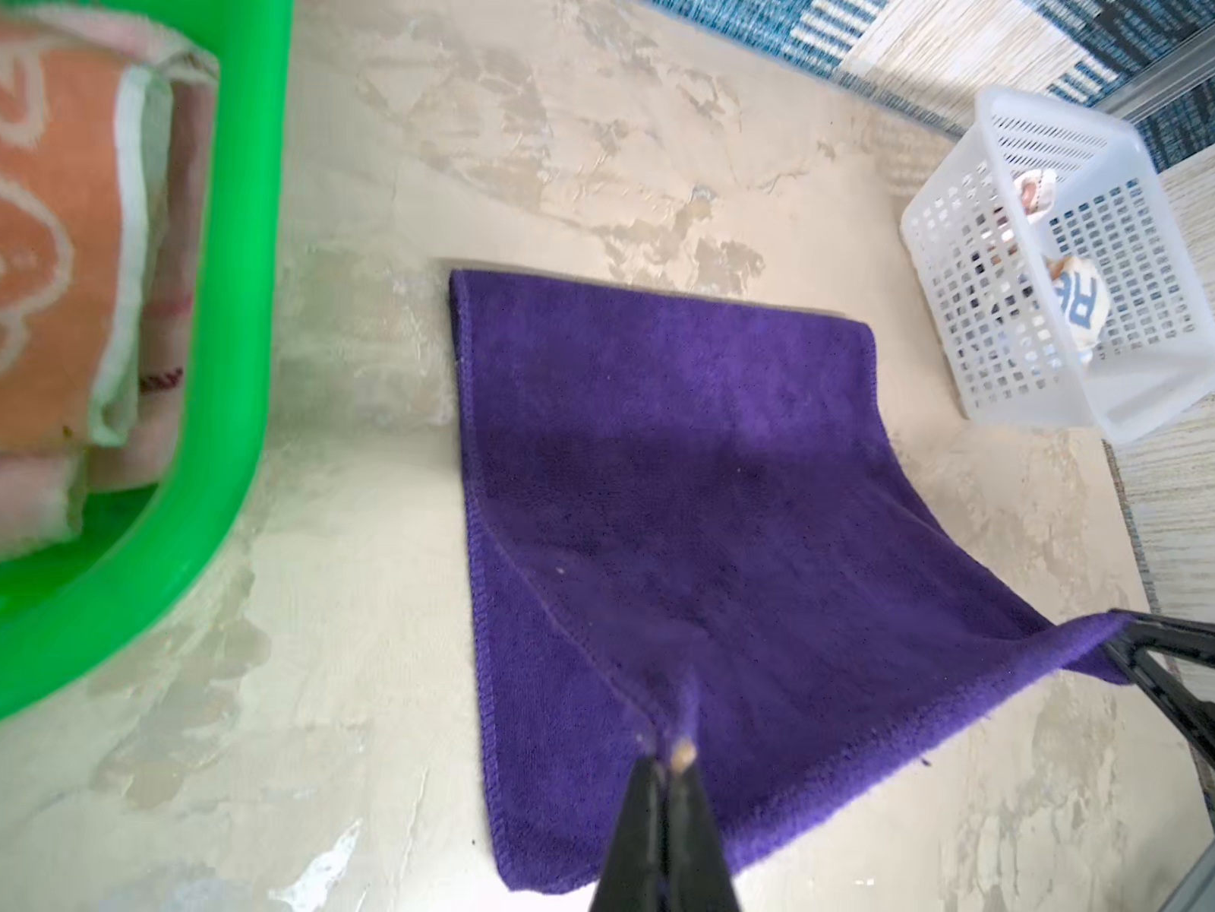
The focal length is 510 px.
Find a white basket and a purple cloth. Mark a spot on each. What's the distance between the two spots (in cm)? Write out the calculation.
White basket: at (1157, 365), depth: about 53.5 cm
Purple cloth: at (671, 451), depth: about 29.8 cm
Gap across the image: about 52.1 cm
Depth gap = 53.5 - 29.8 = 23.7 cm
Total distance = sqrt(gap across the image^2 + depth gap^2) = sqrt(52.1^2 + 23.7^2) = 57.2 cm
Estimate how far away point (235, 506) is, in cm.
12.6
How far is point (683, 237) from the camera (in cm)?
34.2
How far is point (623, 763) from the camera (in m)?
0.24
